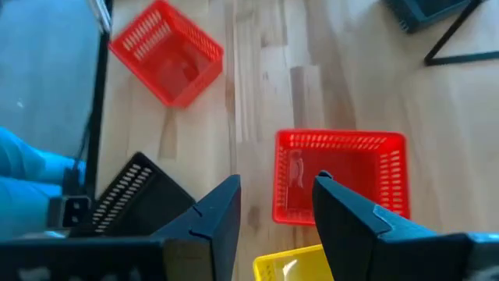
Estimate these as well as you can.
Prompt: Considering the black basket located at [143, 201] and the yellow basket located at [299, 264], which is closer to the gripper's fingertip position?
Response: the yellow basket

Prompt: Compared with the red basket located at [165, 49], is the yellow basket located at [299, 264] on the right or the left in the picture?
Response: right

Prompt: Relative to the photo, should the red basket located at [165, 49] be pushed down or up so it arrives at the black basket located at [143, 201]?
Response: down

